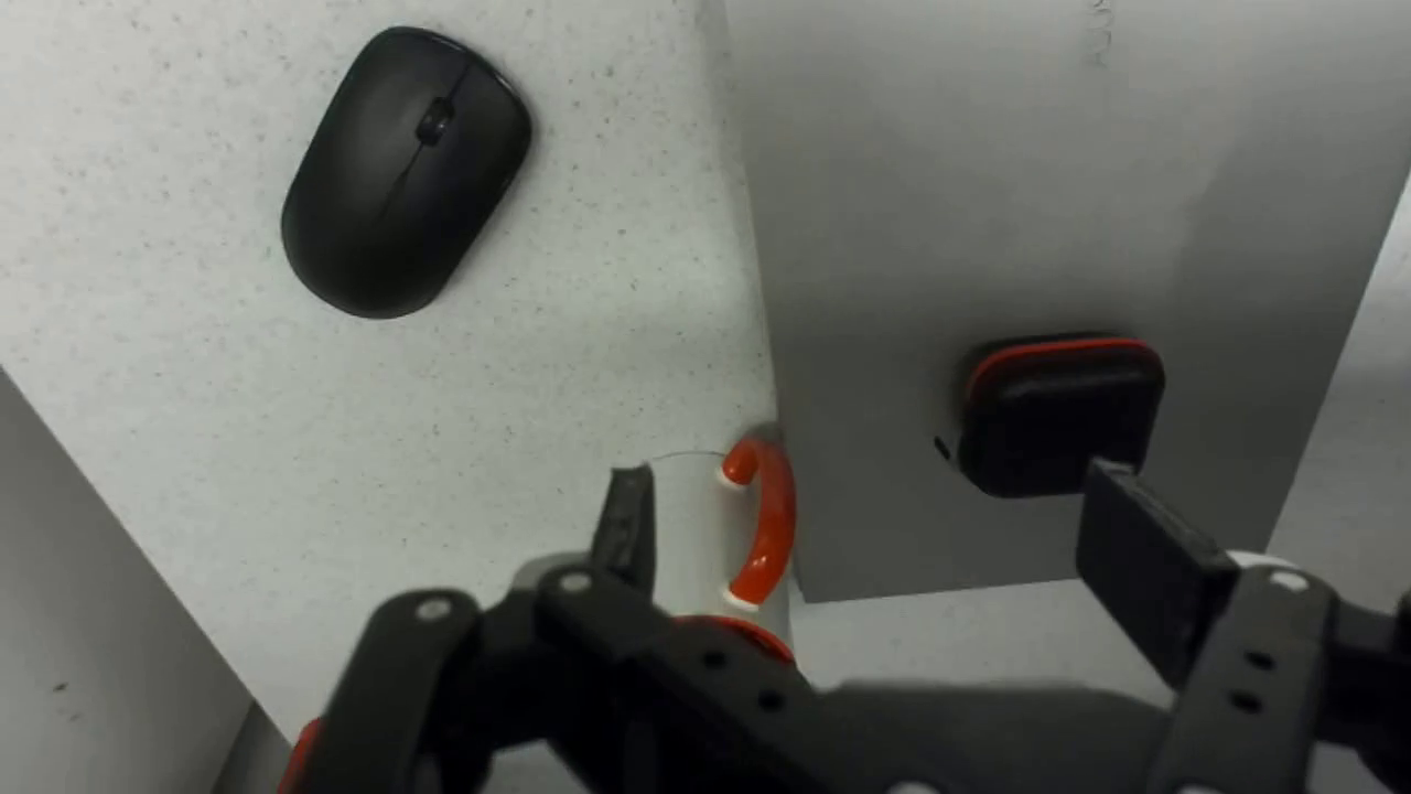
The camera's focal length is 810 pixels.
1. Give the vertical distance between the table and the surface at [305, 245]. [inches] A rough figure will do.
1
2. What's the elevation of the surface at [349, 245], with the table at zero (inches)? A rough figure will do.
1
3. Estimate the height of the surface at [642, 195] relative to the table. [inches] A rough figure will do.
0
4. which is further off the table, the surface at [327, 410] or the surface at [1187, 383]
surface at [1187, 383]
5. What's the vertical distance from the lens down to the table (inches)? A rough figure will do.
12
